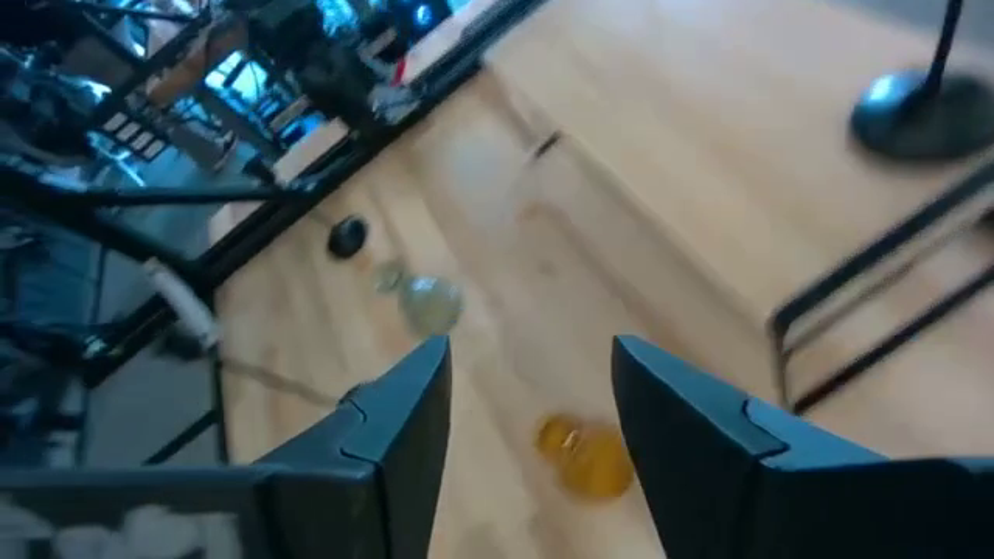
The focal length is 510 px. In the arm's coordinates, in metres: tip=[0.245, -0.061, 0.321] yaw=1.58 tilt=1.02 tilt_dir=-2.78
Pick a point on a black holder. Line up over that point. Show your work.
Black holder: pixel (923, 115)
Going straight down, the gripper lands at: (742, 523)
Offset right in the image ≈ 0.152 m
Offset up in the image ≈ 0.173 m
Image right, in the arm's axes = (cos(yaw), sin(yaw)) = (cos(1.58), sin(1.58)) = (-0.009, 1.000)
Image up, in the arm's axes = (-sin(yaw), cos(yaw)) = (-1.000, -0.009)
Move = offset right × image right + offset up × image up = 0.152 × (-0.009, 1.000) + 0.173 × (-1.000, -0.009) = (-0.174, 0.150) m
New position = tip + move = (0.245, -0.061) + (-0.174, 0.150) = (0.071, 0.089) m
Distance to move = √((-0.174)² + 0.150²) = 0.230 m
Lined up before the move (within 0.02 m)? 0.230 ≥ 0.02, so no
